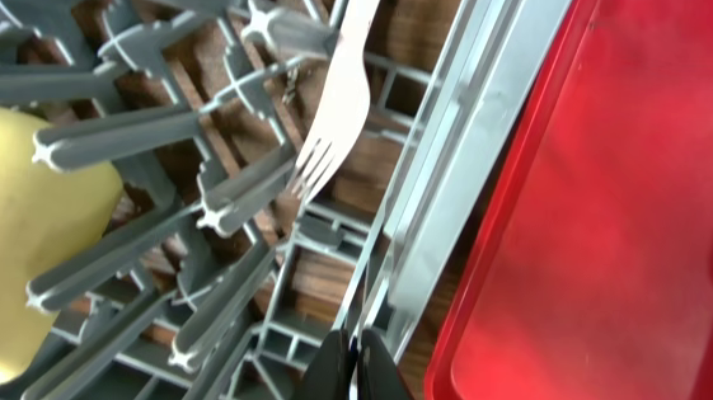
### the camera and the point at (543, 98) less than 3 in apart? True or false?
False

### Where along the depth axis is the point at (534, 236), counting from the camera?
7.8 in

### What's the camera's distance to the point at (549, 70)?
6.7 in

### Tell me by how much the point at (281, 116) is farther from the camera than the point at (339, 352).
4.5 in

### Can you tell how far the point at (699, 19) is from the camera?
6.4 in

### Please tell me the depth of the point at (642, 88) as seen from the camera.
6.8 in

